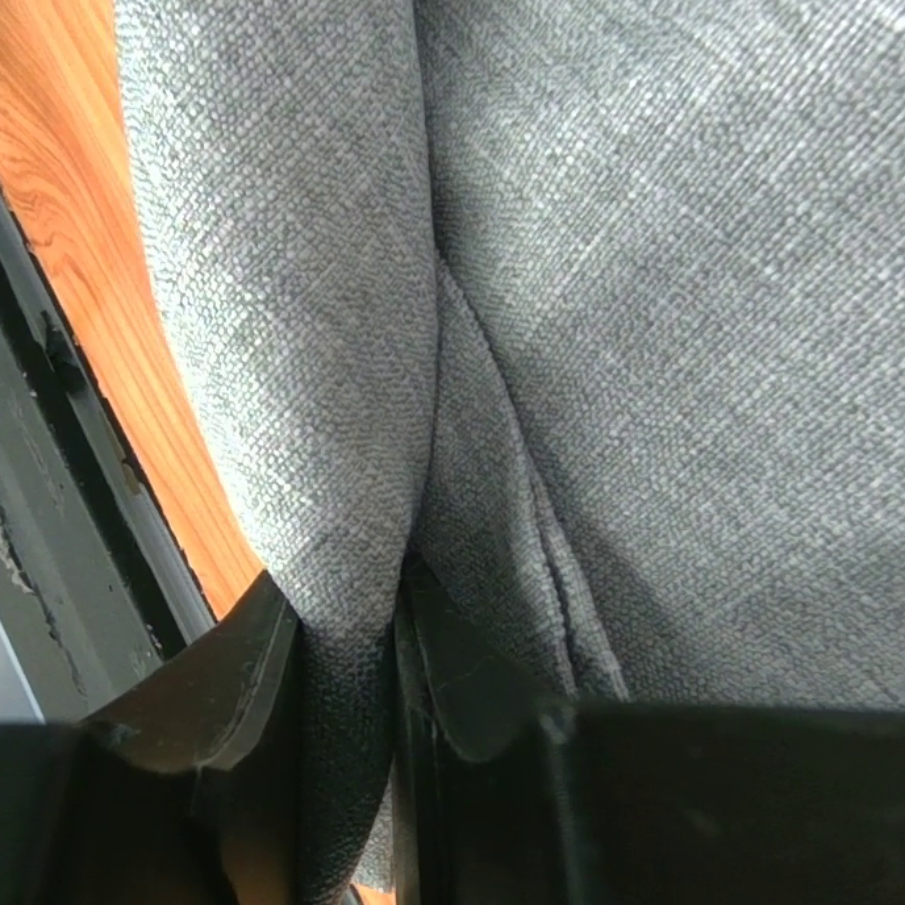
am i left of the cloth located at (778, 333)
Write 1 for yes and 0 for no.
1
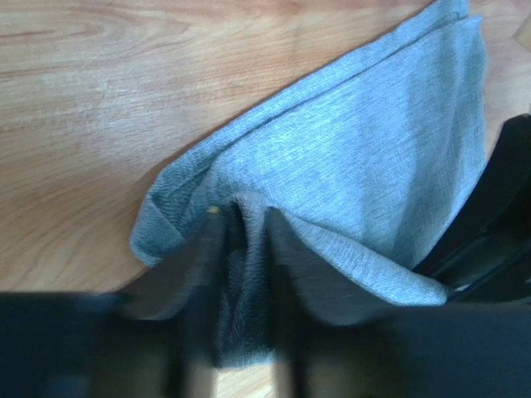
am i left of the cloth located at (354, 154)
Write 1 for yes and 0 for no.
1
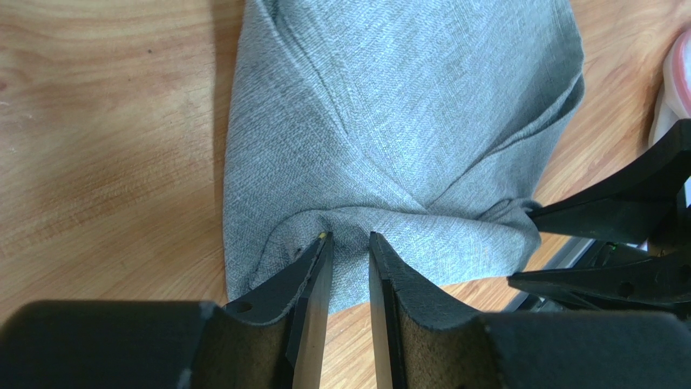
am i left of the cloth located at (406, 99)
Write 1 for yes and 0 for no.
1
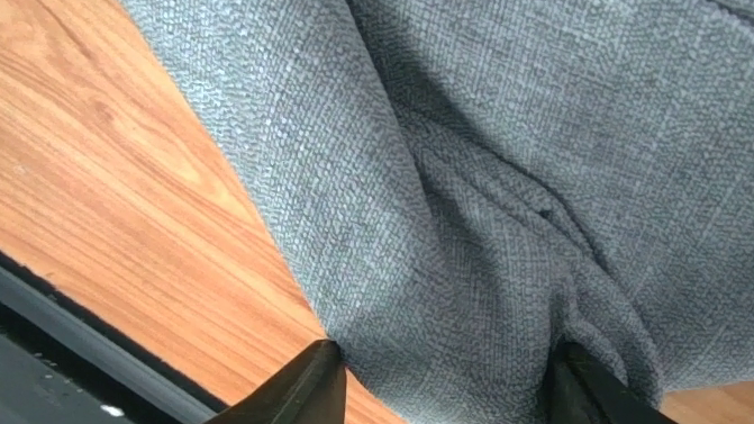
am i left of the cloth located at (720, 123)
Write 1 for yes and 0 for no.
1
